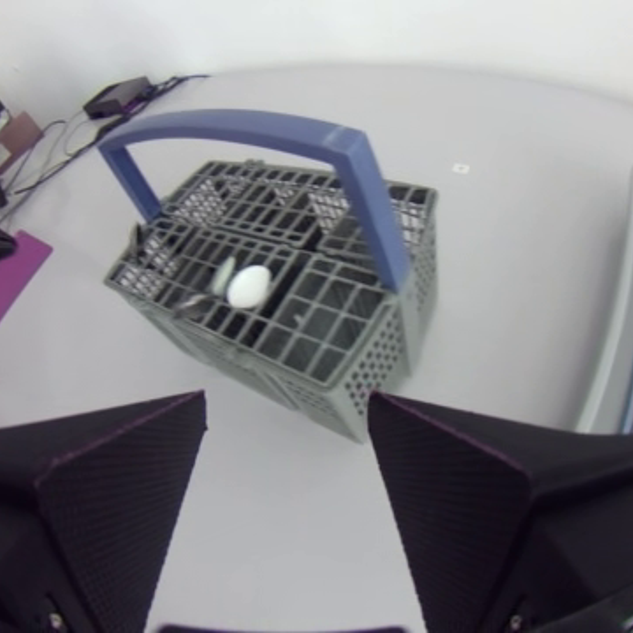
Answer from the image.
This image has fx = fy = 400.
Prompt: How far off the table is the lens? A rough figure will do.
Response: The camera is at 292 mm.

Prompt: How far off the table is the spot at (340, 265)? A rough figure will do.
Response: It's 124 mm up.

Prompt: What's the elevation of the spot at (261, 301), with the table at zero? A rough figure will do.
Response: Its height is 123 mm.

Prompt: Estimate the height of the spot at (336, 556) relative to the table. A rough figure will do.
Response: It's 0 mm up.

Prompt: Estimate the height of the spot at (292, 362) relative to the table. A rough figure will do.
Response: Its height is 117 mm.

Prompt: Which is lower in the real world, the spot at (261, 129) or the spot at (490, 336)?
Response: It's the spot at (490, 336).

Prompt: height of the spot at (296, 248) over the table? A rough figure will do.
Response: Its height is 123 mm.

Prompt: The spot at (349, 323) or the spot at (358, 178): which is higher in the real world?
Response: The spot at (358, 178) is higher.

